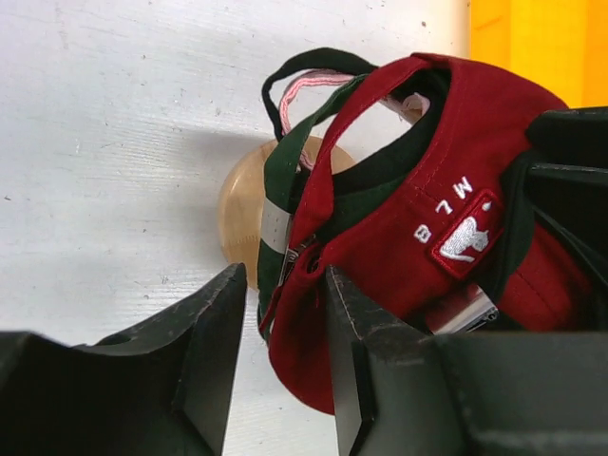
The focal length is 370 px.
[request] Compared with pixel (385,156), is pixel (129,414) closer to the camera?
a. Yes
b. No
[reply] a. Yes
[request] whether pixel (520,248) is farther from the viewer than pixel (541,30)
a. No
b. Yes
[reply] a. No
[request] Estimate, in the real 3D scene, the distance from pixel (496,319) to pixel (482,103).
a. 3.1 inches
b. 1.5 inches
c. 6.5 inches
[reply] a. 3.1 inches
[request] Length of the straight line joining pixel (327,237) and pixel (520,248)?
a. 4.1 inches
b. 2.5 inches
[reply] b. 2.5 inches
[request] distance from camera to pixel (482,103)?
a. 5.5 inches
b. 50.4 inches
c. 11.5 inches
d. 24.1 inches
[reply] a. 5.5 inches
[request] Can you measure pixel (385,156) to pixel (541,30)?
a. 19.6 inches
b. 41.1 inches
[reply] a. 19.6 inches
